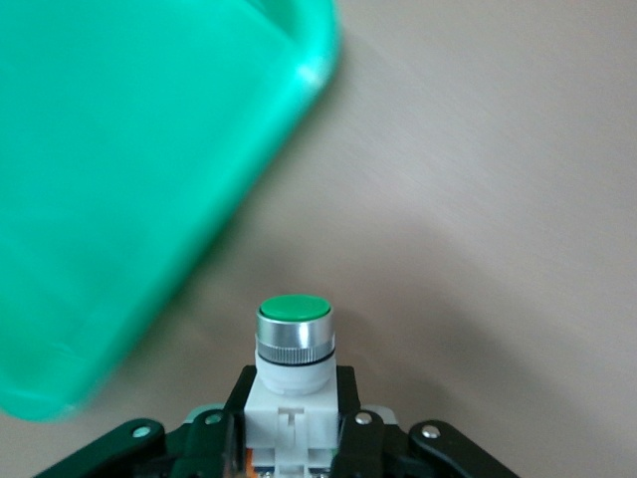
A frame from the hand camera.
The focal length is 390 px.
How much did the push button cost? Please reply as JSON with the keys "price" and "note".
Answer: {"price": null, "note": "The photo doesn't show what the button cost, so I can't tell."}
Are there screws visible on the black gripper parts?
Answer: Yes, several are visible.
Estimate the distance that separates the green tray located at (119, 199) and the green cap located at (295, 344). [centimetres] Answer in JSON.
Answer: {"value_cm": 14.7}
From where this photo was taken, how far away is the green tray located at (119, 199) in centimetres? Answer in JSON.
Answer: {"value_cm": 21.2}
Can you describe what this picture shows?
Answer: A black gripper is at a white and silver push button with a green top, above a plain greyish surface with a blurry green plastic tray-like object at the upper left.
